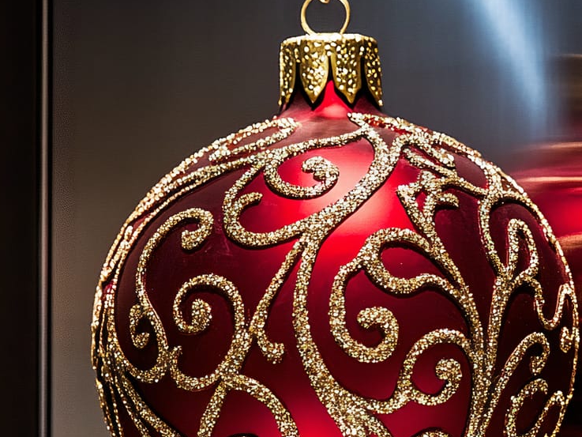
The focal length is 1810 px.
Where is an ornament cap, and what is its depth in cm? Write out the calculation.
Location: (329, 65)
Opposite edges: (279, 66), (379, 65)
Size in pixels = √((379 − 279)² + (66 − 65)²) = 100 px
Physical size ≈ 1.8 cm
Distance = focal length × physical size / size in pixels = 1810 × 1.8 / 100 = 32.6 cm
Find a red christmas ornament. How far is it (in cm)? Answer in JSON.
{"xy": [334, 329], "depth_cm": 28.0}
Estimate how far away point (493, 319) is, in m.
0.291
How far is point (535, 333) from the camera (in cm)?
29.8
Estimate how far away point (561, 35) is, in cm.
39.2
